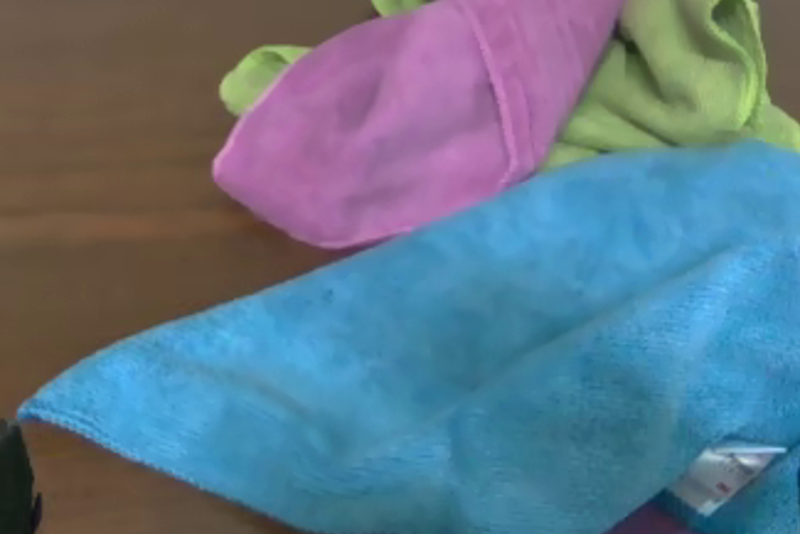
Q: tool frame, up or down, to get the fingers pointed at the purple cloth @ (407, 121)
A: down
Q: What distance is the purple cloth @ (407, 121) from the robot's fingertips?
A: 22.7 centimetres
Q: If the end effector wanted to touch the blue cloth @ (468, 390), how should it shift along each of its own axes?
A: right: 2.0 centimetres; down: 9.3 centimetres; forward: 13.4 centimetres
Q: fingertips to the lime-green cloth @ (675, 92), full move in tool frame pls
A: right: 11.4 centimetres; down: 3.3 centimetres; forward: 25.5 centimetres
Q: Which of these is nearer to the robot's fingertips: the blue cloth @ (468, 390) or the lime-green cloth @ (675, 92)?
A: the blue cloth
